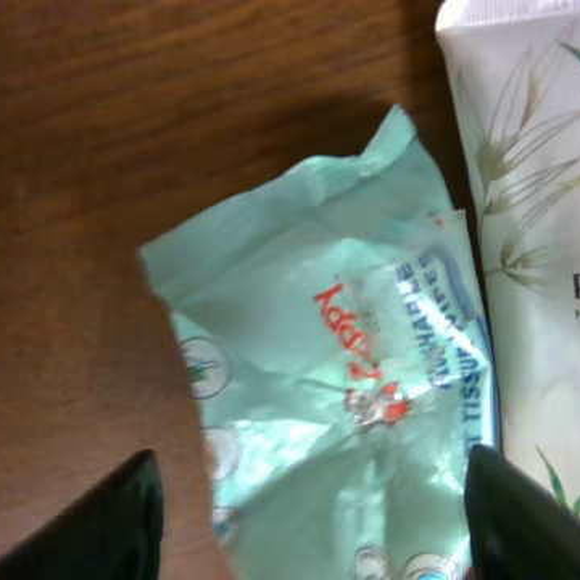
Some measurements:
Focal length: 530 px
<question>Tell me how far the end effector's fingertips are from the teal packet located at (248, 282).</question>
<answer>Looks like 38 mm.</answer>
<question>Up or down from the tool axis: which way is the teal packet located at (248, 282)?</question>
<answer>It's up.</answer>
